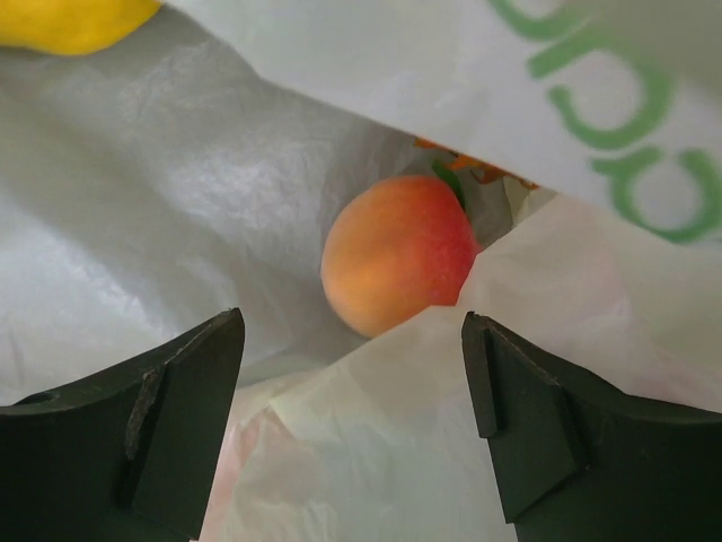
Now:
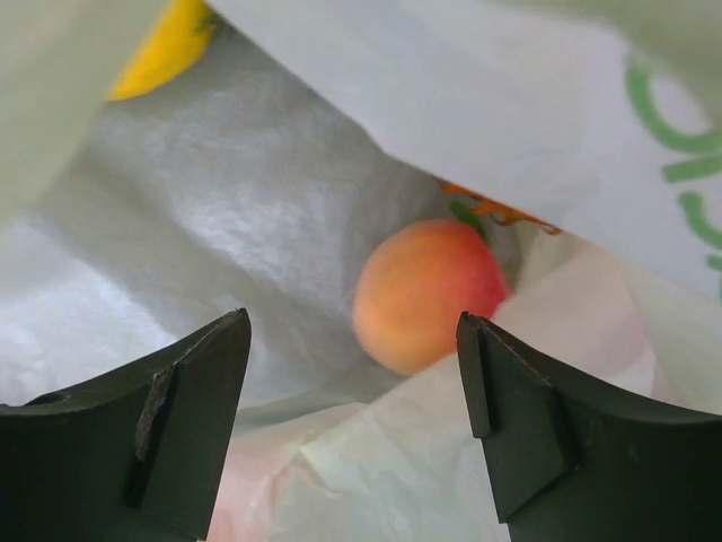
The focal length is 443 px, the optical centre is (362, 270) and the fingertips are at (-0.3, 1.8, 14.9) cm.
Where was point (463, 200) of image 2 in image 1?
[440, 156]
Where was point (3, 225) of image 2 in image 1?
out of view
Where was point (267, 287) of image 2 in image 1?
[244, 252]
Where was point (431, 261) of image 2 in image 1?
[400, 222]
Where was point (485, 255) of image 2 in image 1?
[461, 215]
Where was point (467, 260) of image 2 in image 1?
[440, 221]
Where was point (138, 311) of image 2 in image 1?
[98, 272]
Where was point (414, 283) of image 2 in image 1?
[384, 245]
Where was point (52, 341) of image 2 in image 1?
[11, 304]
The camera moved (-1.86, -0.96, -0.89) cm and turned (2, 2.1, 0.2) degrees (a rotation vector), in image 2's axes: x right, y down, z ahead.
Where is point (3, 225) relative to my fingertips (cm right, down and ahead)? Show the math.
Same point in image 1: out of view, so can't triangulate
Depth ≈ 21.3 cm
Right of the camera ≈ -17.5 cm
Down from the camera ≈ -2.2 cm
From the fingertips = (right, down, depth) - fingertips = (-17.5, -2.2, 21.3) - (-0.3, 1.8, 14.9) = (-17.2, -4.0, 6.4) cm
If I closed now, would that point be between the fingertips? no
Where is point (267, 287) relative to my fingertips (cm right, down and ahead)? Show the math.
Same point in image 1: (244, 252)
Lens distortion: small
With the camera's turn undone = (244, 252) rotated by (-2, -2.1, -0.2) degrees = (226, 268)
Disparity in x = 226 - 267 = -41 px
Pixels from centre = 226 - 362 = -136 px
Depth = (focal length * move right - pixels from centre * move ahead) / disparity = (443 * (-1.86) - (-136) * (-0.89)) / (-41) = (-823.98 - 121.04) / (-41) = -945.02 / (-41) = 23.0 cm
Right of the camera = (x - centre x) * depth / focal length = (267 - 362) * 23.0 / 443 = -4.9 cm
Down from the camera = (y - centre y) * depth / focal length = (287 - 270) * 23.0 / 443 = 0.9 cm
From the fingertips = (right, down, depth) - fingertips = (-4.9, 0.9, 23.0) - (-0.3, 1.8, 14.9) = (-4.6, -0.9, 8.1) cm
If I closed now, would that point be between the fingertips? no
